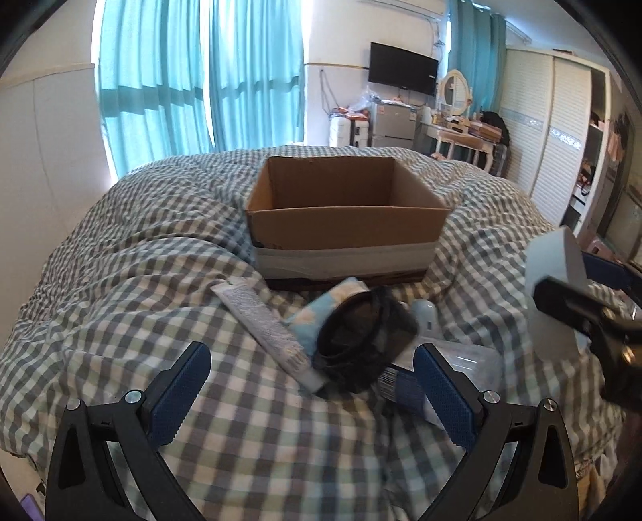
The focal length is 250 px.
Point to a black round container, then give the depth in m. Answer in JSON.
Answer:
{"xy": [361, 345], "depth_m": 0.151}

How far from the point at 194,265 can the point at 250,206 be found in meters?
0.082

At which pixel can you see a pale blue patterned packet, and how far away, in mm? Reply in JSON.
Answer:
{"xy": [317, 311], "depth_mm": 200}

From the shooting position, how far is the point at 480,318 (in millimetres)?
185

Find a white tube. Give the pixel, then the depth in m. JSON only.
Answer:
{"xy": [267, 327], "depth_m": 0.182}

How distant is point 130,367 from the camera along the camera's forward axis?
0.371ft

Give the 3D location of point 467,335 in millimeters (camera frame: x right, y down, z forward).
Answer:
(141, 54, 187)

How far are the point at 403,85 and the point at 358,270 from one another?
247.9 centimetres

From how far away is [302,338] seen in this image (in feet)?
0.610

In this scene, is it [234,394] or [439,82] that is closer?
[234,394]

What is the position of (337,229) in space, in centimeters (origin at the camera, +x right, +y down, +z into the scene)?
(2.6, -4.5, 24.0)

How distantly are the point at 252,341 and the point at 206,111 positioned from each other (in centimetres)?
244.4

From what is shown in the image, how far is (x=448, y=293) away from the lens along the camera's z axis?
0.893ft

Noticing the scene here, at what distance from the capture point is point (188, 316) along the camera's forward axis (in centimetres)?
16.7

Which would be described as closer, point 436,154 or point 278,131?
point 436,154

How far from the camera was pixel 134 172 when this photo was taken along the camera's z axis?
0.668m

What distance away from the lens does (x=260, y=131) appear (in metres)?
2.138

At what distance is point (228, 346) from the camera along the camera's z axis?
0.534 feet

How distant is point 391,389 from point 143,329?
184 mm

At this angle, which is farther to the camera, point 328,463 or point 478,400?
point 328,463

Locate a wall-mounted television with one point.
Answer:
(403,68)
